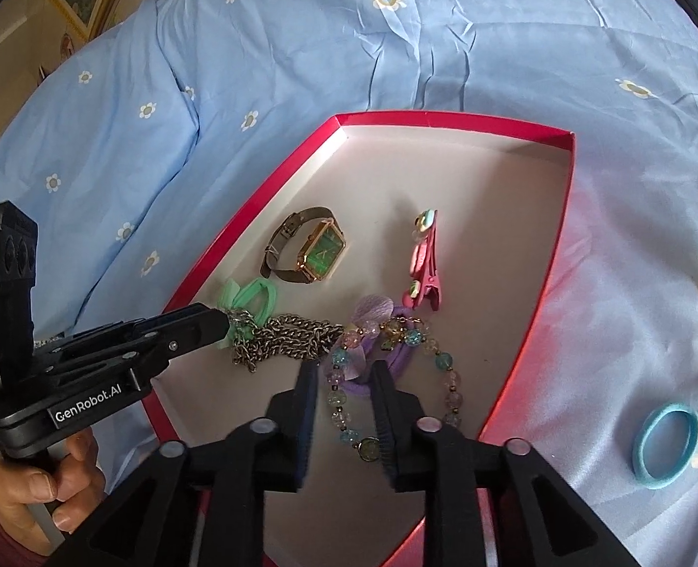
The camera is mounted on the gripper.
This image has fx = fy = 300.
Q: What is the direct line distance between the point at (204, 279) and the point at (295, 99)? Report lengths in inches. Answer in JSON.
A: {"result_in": 14.2}
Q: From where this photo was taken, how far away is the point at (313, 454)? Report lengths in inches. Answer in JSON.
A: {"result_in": 4.9}
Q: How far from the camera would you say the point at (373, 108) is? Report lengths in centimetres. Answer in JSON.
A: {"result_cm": 33.4}
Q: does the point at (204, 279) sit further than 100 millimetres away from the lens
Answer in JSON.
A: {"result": true}
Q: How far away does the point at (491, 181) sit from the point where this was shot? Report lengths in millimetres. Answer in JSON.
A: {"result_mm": 172}
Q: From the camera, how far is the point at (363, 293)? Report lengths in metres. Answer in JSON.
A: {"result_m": 0.167}
